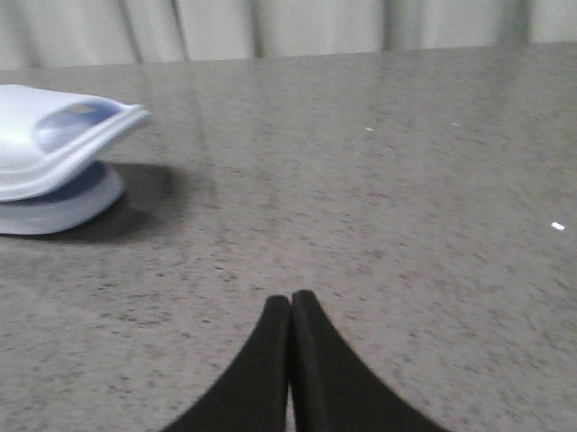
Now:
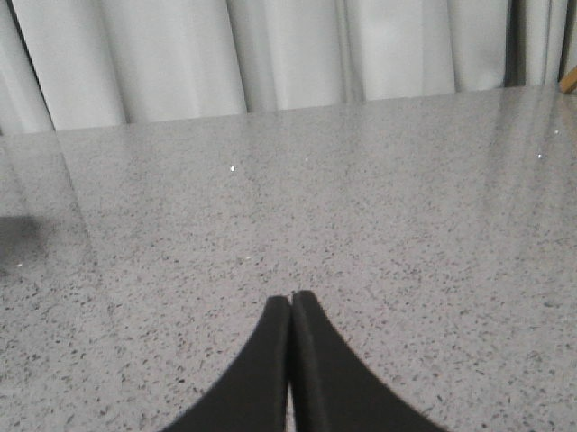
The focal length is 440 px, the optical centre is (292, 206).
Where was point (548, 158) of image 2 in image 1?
out of view
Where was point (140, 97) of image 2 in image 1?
[272, 28]
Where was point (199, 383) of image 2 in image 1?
hidden
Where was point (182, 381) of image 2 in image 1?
hidden
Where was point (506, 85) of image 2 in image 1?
out of view
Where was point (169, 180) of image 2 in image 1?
[301, 138]
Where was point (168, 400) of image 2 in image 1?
hidden
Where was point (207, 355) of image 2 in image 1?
hidden
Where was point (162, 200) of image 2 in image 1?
[295, 164]
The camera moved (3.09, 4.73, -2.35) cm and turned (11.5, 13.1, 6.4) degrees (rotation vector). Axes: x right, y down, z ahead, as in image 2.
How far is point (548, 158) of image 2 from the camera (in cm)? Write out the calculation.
In image 1: out of view, so can't triangulate
Estimated depth ≈ 38.5 cm
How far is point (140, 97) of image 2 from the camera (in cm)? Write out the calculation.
In image 1: (272, 28)
Lens distortion: small
Without the rotation = (272, 28) rotated by (-11.5, -13.1, -6.4) degrees = (158, 128)
Parallax in y = 128 − 97 = 31 px
Pixels from centre = 128 − 206 = -78 px
Depth = (focal length × move down − pixels from centre × move ahead) ÷ parallax = (440 × 4.73 − (-78) × (-2.35)) ÷ 31 = (2081.2 − 183.3) ÷ 31 = 1897.9 ÷ 31 = 61.2 cm
